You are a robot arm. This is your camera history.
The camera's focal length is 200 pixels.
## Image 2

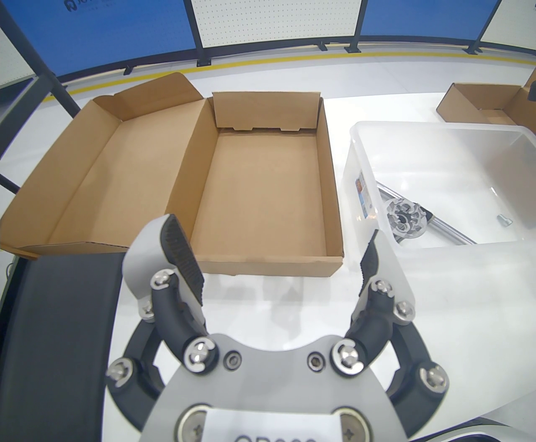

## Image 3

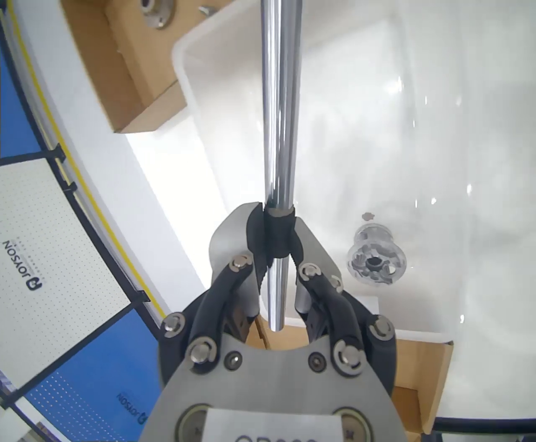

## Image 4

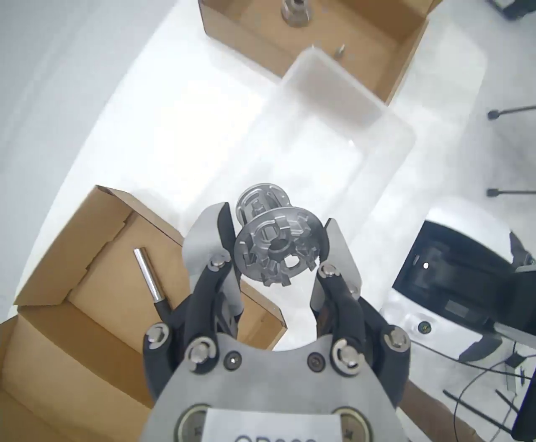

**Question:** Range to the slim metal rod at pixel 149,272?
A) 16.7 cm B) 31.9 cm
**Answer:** B

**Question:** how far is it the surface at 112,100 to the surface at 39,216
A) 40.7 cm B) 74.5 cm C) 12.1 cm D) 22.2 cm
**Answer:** D

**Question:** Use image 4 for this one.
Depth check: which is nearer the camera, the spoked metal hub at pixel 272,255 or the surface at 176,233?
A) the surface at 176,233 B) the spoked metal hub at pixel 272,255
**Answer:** B

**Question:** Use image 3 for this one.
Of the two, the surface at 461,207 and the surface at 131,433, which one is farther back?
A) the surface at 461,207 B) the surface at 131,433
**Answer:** B

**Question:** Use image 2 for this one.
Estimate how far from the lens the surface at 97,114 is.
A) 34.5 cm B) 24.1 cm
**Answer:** A

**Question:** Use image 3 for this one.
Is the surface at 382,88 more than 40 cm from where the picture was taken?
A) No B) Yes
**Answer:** A

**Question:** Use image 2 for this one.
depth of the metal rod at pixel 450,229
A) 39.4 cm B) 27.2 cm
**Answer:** B

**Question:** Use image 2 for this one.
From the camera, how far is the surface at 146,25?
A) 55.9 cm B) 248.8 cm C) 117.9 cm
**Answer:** C

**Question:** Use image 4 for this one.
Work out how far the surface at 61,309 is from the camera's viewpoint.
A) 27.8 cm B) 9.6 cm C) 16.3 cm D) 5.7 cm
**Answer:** A

